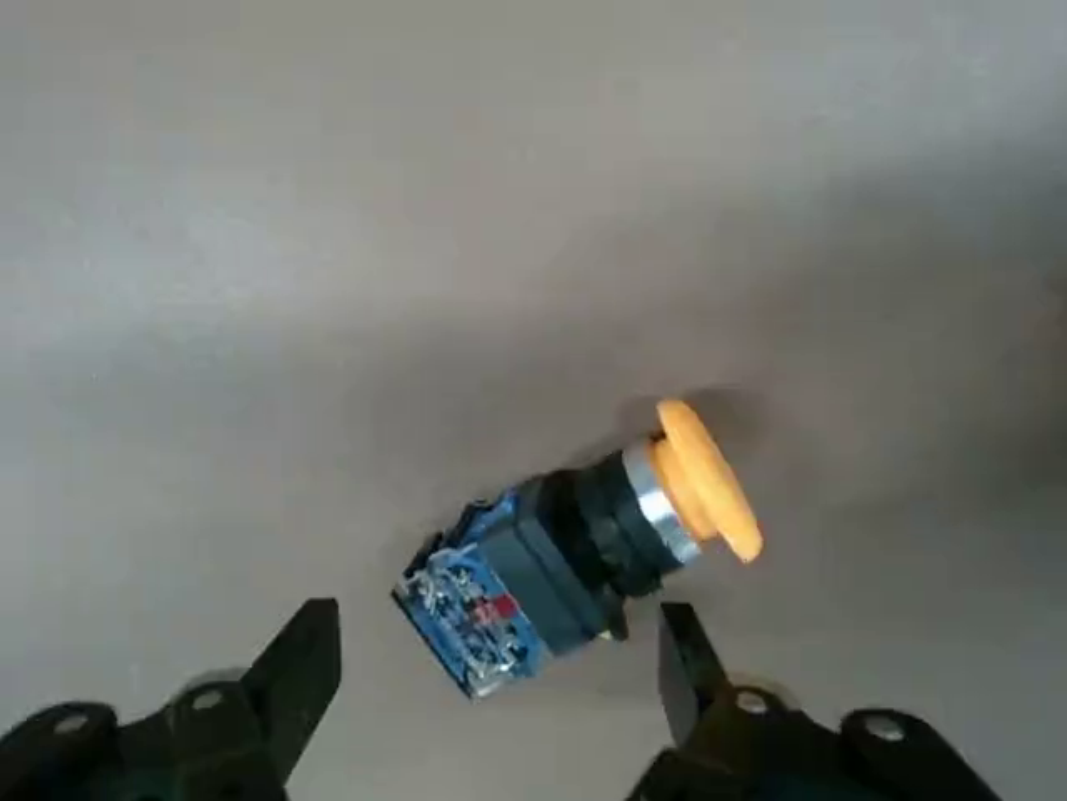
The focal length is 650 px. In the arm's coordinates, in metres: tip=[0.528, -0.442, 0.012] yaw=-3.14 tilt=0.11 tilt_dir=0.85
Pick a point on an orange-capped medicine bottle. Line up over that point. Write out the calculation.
Orange-capped medicine bottle: pixel (559, 559)
Going straight down, the gripper lands at: (502, 619)
Error right in the image ≈ 0.014 m
Error up in the image ≈ 0.022 m
Image right, in the arm's axes = (cos(yaw), sin(yaw)) = (cos(-3.14), sin(-3.14)) = (-1.000, -0.002)
Image up, in the arm's axes = (-sin(yaw), cos(yaw)) = (0.002, -1.000)
Move = error right * image right + error up * image up = 0.014 * (-1.000, -0.002) + 0.022 * (0.002, -1.000) = (-0.014, -0.022) m
Goal = tip + move = (0.528, -0.442) + (-0.014, -0.022) = (0.514, -0.464) m
Distance to move = sqrt((-0.014)^2 + (-0.022)^2) = 0.026 m
Lined up before moving (within 0.02 m)? 0.026 >= 0.02, so no
